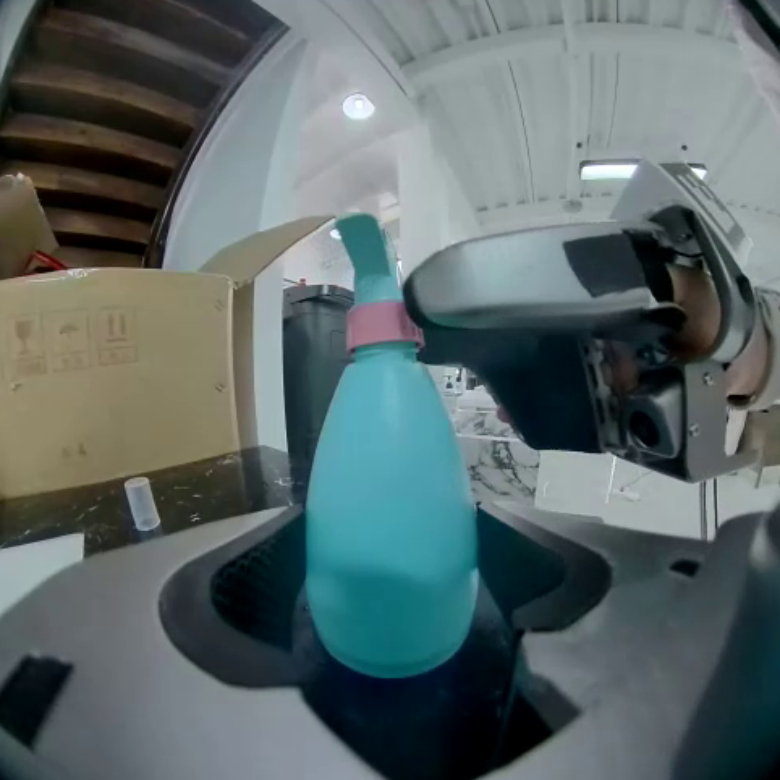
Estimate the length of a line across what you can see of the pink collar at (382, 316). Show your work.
Physical size ≈ 1.4 cm
Endpoints: (381, 301), (384, 342)
Size in pixels = sqrt((384 - 381)^2 + (342 - 301)^2) = 41 px
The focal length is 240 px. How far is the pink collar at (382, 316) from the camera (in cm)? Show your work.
Distance from the camera = focal length * physical size / size in pixels = 240 * 1.4 / 41 = 8.2 cm
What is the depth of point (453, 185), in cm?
173.0
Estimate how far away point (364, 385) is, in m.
0.075
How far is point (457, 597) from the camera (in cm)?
6.6
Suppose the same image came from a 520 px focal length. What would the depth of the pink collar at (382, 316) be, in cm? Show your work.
Distance from the camera = focal length * physical size / size in pixels = 520 * 1.4 / 41 = 17.8 cm
